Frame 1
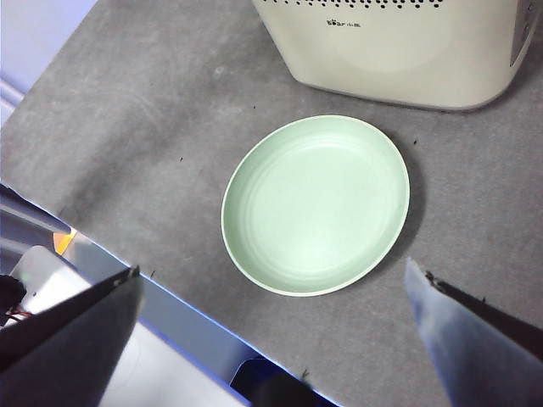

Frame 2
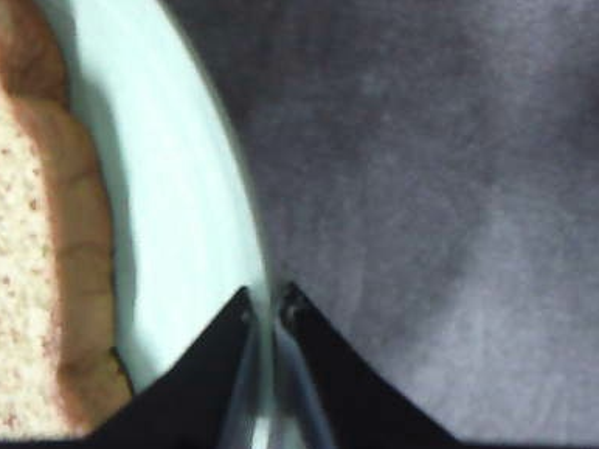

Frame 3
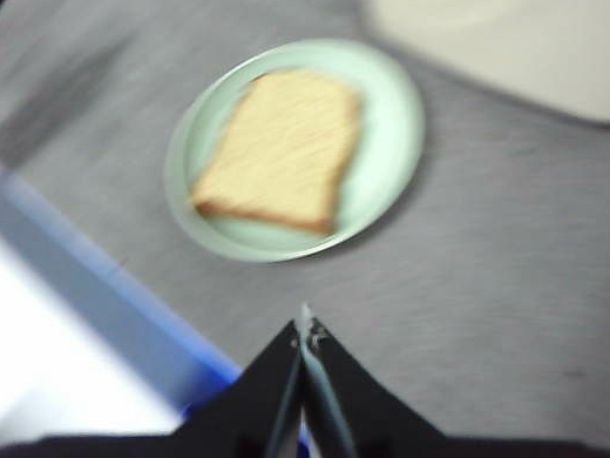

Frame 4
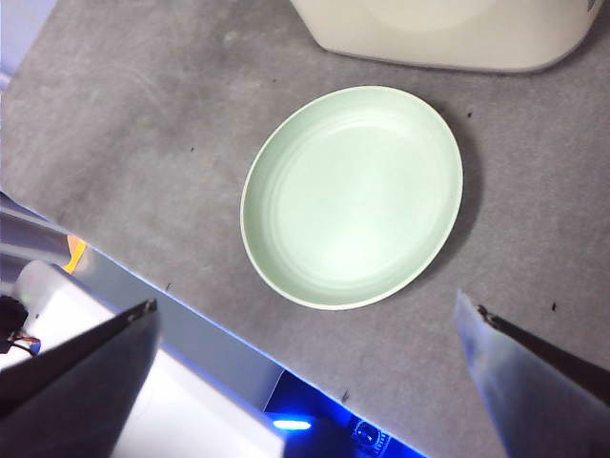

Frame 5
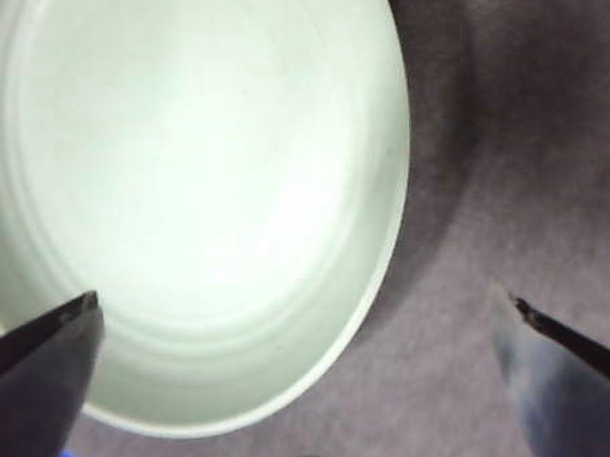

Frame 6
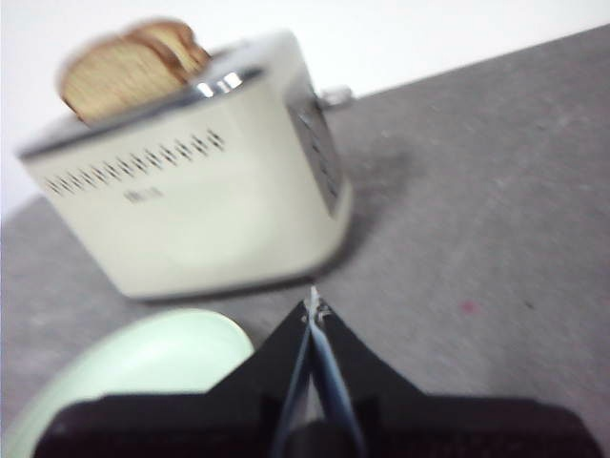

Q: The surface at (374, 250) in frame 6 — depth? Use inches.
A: 15.1 in
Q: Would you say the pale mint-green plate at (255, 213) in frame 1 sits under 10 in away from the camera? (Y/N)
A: N
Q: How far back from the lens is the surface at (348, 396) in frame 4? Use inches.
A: 13.1 in
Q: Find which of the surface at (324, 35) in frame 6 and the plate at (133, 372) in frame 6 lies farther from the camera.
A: the surface at (324, 35) in frame 6
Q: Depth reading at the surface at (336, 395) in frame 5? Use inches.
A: 8.0 in
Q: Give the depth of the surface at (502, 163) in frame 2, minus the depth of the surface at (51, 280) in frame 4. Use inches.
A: -13.8 in
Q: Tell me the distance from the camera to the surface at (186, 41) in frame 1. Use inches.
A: 24.8 in
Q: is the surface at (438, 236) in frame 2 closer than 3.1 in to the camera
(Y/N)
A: N
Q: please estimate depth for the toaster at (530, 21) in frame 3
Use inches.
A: 13.1 in
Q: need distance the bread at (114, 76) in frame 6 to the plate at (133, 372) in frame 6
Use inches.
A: 9.2 in
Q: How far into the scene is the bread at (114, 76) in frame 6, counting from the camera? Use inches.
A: 12.8 in
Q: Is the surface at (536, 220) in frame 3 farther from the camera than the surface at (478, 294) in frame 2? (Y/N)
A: Y
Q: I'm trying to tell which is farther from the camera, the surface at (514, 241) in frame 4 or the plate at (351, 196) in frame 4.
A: the plate at (351, 196) in frame 4
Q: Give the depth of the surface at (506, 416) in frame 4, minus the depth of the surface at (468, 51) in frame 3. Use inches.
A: -11.3 in
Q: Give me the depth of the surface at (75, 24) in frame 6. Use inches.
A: 29.5 in
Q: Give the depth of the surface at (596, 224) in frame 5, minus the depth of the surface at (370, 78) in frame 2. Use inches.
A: -1.0 in
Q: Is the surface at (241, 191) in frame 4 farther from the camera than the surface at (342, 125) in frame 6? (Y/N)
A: N
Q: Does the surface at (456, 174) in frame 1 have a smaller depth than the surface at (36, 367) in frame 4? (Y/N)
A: N
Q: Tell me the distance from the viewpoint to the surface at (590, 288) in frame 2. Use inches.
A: 6.7 in
